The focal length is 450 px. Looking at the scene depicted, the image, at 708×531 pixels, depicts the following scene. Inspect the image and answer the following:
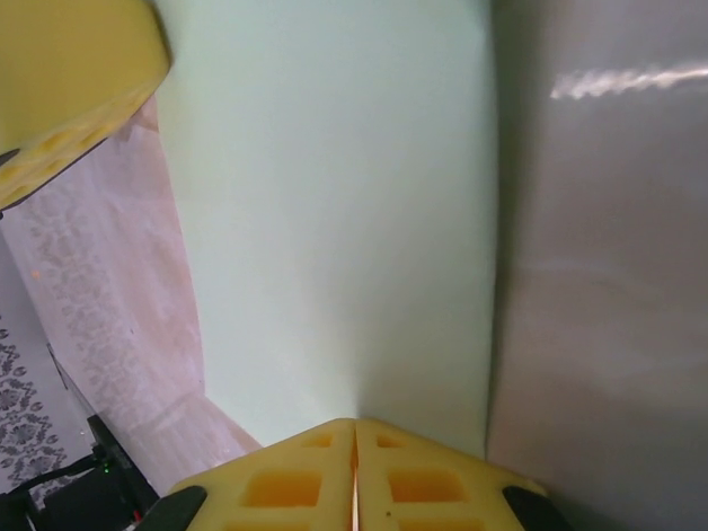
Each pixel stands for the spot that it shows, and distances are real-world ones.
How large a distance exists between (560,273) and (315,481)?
48 millimetres

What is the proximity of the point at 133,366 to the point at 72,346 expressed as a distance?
0.692 ft

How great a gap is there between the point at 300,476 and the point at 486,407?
3.1cm

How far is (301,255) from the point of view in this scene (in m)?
0.09

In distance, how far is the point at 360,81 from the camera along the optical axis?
0.201ft

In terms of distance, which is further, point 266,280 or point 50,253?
point 50,253

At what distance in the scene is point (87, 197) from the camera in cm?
18.3

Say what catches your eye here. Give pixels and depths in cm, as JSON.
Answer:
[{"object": "green paper", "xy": [334, 223], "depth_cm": 7.5}]

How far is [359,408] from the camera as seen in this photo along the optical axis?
0.09 meters

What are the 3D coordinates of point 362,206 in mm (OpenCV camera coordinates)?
(1, -9, 69)

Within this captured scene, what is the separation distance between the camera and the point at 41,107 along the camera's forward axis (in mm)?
73

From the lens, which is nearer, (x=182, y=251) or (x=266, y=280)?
(x=266, y=280)

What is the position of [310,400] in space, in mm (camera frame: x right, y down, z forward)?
(-10, 31, 102)

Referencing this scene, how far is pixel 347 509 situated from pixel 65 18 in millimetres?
90

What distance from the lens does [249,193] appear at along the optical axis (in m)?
0.09

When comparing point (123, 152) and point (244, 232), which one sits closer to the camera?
point (244, 232)

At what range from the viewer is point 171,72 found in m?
0.10

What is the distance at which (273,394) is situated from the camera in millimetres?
115
